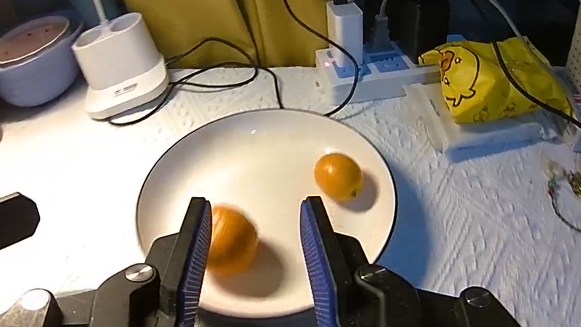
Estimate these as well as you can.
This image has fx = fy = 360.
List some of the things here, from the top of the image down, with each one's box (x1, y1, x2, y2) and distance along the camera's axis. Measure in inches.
1. yellow plastic bag: [420, 37, 571, 124]; 9.8 in
2. white power strip: [316, 43, 439, 106]; 12.9 in
3. white plate: [137, 109, 396, 318]; 11.2 in
4. orange fruit: [314, 152, 364, 202]; 9.1 in
5. orange fruit: [207, 205, 258, 276]; 7.7 in

